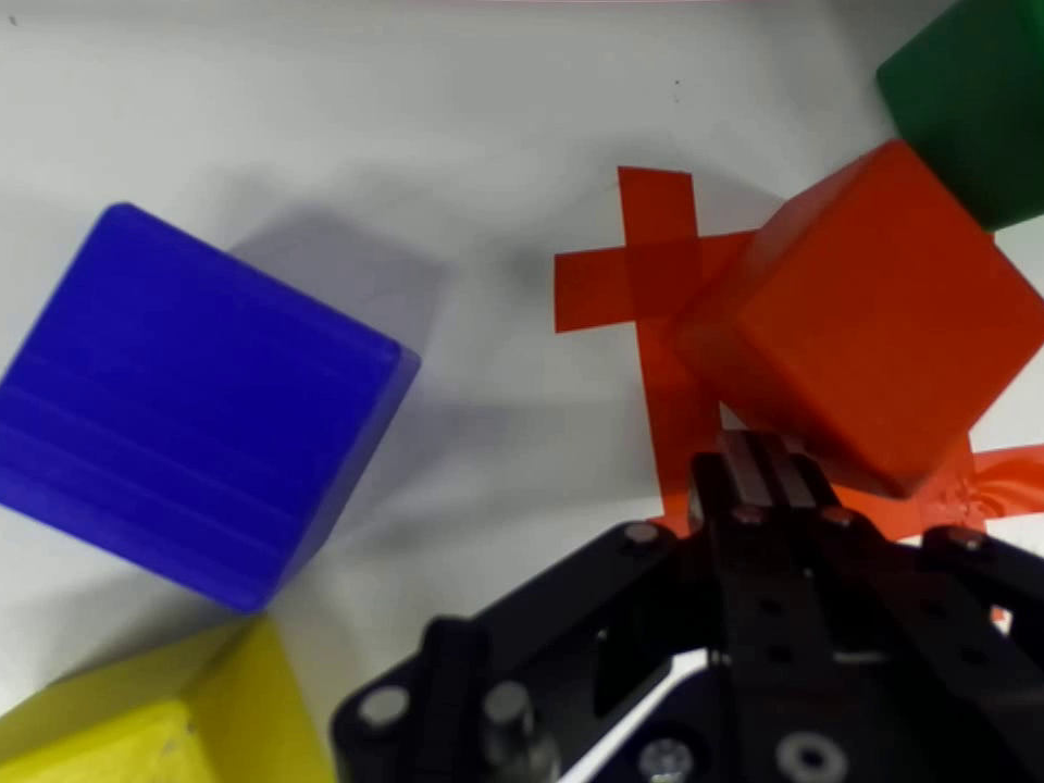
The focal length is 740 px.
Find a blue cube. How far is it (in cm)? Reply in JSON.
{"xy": [177, 431], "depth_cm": 11.5}
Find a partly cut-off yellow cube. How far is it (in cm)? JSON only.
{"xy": [183, 716], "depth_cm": 11.5}
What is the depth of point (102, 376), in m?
0.114
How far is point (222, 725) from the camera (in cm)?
12.4
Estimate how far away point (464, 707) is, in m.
0.082
